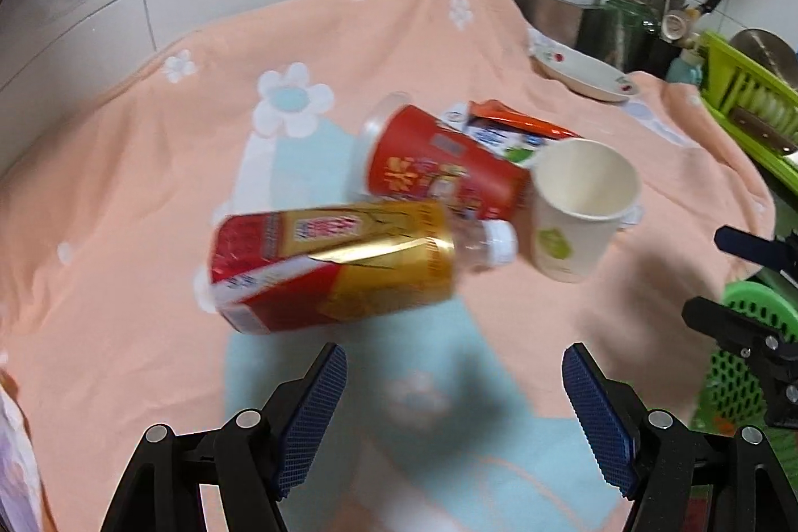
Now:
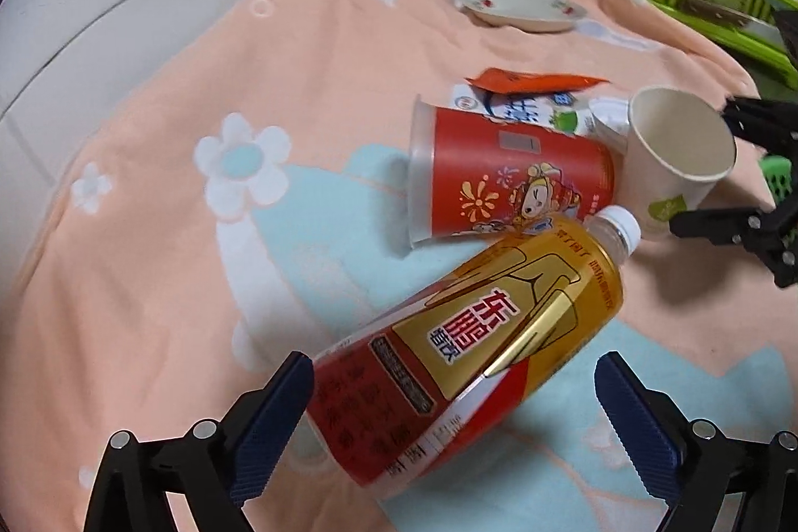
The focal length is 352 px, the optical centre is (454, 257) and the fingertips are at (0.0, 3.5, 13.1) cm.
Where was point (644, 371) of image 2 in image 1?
[468, 364]
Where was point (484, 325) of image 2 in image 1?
[330, 230]
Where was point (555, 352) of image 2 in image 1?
[371, 279]
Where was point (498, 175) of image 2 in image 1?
[417, 160]
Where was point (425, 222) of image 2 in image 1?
[364, 179]
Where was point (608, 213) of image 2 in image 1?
[492, 222]
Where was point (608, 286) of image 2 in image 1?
[439, 257]
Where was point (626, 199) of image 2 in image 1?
[524, 222]
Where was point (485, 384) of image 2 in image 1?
[305, 262]
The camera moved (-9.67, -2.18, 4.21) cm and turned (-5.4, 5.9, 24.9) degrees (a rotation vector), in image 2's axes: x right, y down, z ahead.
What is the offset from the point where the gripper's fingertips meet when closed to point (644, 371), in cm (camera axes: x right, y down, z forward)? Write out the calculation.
Match in image 1: (468, 364)
Lens distortion: too large to triangulate
Depth by eye ≈ 16.9 cm
Right of the camera ≈ 10.7 cm
Down from the camera ≈ 6.4 cm
From the fingertips = (right, down, depth) - fingertips = (10.7, 6.4, 16.9) - (0.0, 3.5, 13.1) = (10.7, 2.9, 3.8) cm
If I closed now, would that point be between the fingertips? no
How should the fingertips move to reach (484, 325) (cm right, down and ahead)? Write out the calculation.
Match in image 1: (330, 230)
Lens distortion: small
Without the rotation = (330, 230) rotated by (5.4, -5.9, -24.9) degrees = (281, 261)
Parallax in x = 281 - 484 = -203 px
Pixels from centre = 281 - 454 = -173 px
Depth = (focal length * move right - pixels from centre * move ahead) / parallax = (352 * (-9.67) - (-173) * 4.21) / (-203) = (-3403.84 - (-728.33)) / (-203) = -2675.51 / (-203) = 13.2 cm
Right of the camera = (x - centre x) * depth / focal length = (484 - 454) * 13.2 / 352 = 1.1 cm
Down from the camera = (y - centre y) * depth / focal length = (325 - 257) * 13.2 / 352 = 2.5 cm
From the fingertips = (right, down, depth) - fingertips = (1.1, 2.5, 13.2) - (0.0, 3.5, 13.1) = (1.1, -1.0, 0.1) cm
If I closed now, would that point be between the fingertips? yes
